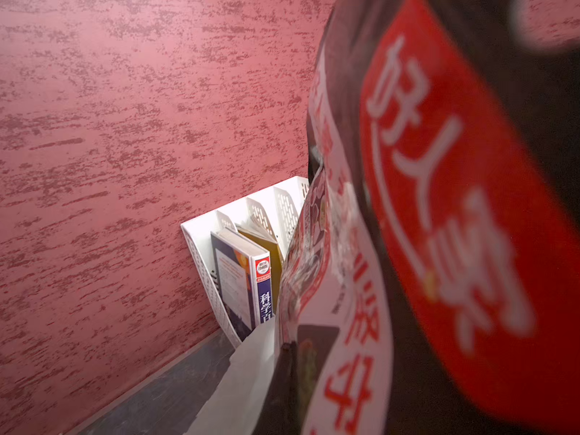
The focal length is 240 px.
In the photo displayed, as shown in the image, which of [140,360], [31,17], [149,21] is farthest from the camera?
[140,360]

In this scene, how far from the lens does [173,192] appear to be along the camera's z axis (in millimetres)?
509

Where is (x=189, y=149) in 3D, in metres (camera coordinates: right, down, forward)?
(-0.205, -0.131, 0.505)

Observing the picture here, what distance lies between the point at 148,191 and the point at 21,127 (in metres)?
0.18

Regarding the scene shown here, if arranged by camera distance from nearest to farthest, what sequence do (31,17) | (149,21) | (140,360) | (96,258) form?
(31,17)
(149,21)
(96,258)
(140,360)

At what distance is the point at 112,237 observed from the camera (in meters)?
0.47

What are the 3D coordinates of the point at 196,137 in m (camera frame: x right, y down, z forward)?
(-0.191, -0.153, 0.508)

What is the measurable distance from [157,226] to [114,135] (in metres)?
0.17

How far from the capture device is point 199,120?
502 mm

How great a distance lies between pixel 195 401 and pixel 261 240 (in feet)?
1.04

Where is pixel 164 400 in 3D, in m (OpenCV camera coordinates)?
(-0.248, 0.340, 0.497)

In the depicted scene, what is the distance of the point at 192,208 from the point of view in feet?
1.77

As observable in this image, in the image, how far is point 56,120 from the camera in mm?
384

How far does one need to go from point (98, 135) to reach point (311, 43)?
1.656 feet

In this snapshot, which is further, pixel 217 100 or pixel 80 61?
pixel 217 100

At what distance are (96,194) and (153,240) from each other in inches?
4.88

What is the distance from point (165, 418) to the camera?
1.536ft

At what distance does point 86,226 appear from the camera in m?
0.44

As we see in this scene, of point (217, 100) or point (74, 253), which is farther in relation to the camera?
point (217, 100)

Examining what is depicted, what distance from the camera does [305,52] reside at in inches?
23.81

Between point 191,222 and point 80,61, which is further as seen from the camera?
point 191,222

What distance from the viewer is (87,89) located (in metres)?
0.39

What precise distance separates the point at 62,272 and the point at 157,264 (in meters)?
0.15
